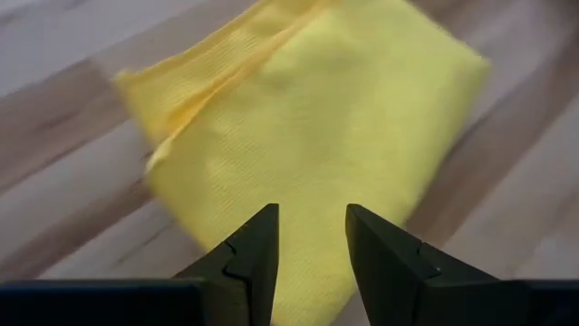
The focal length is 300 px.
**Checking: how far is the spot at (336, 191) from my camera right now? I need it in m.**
I'd say 0.179 meters.

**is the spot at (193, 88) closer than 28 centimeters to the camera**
Yes.

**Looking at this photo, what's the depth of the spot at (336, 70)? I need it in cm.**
I'd estimate 19.5 centimeters.

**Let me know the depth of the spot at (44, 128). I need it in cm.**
16.1 centimeters, roughly.

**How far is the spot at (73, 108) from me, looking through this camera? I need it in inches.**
6.6 inches or so.

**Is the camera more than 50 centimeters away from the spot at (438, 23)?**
No.

